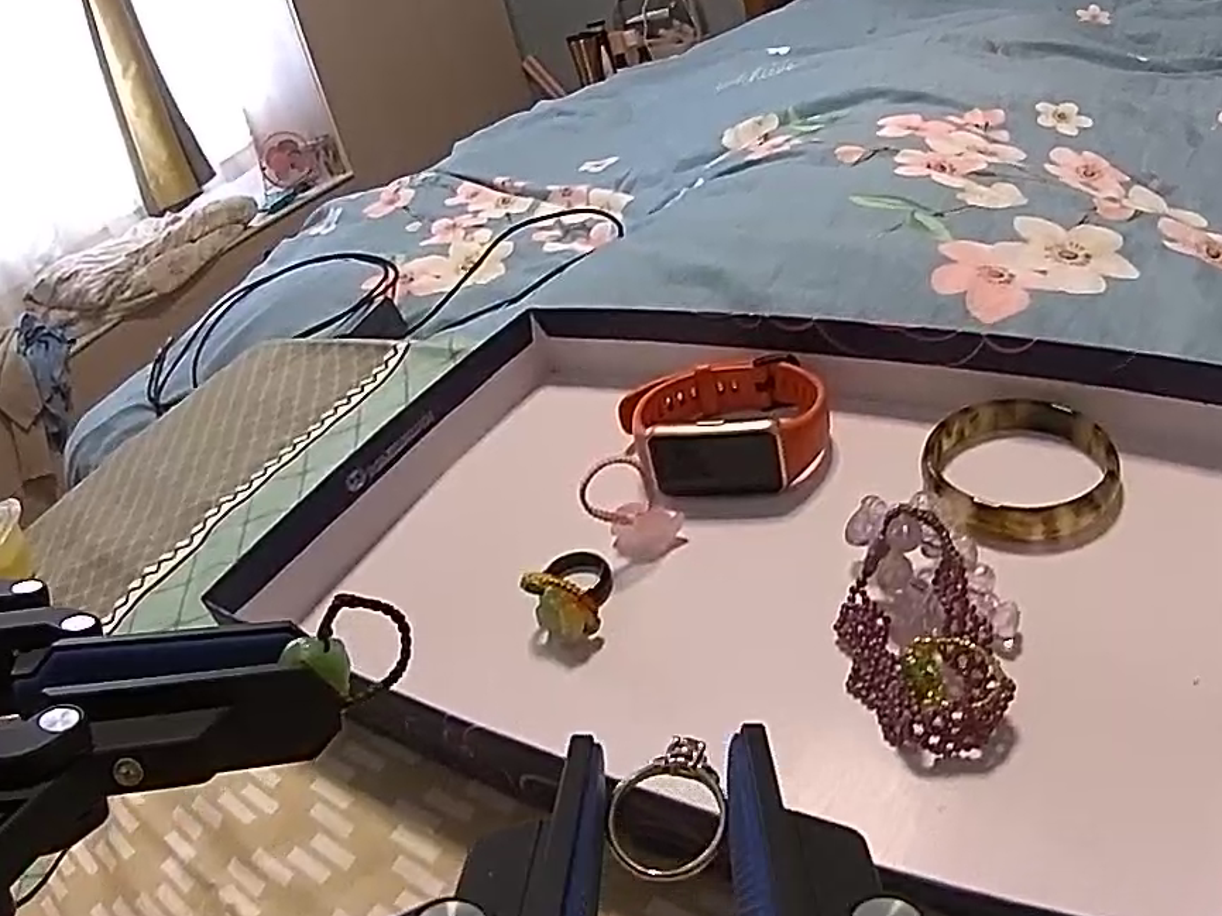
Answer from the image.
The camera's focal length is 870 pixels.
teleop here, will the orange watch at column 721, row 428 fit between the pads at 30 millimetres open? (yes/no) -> no
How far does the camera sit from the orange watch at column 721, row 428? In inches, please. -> around 10.3 inches
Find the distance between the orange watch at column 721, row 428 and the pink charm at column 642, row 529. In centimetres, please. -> around 3.9 centimetres
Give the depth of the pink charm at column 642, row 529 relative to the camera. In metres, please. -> around 0.261 metres
